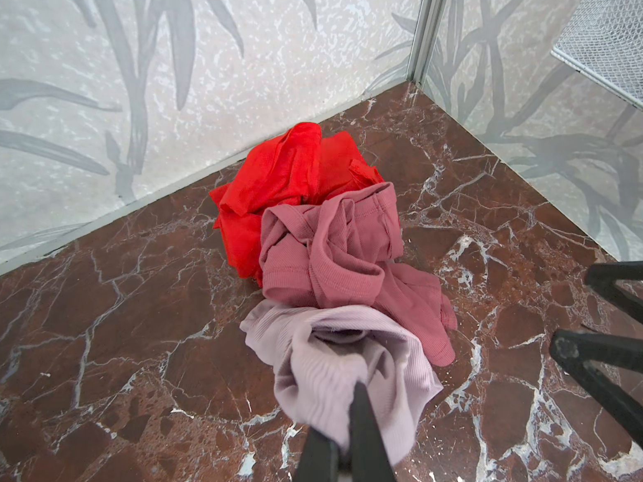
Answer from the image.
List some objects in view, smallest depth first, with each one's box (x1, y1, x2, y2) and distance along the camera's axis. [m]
1. dusty rose cloth: [260, 183, 457, 366]; 0.252 m
2. red cloth: [209, 123, 383, 286]; 0.343 m

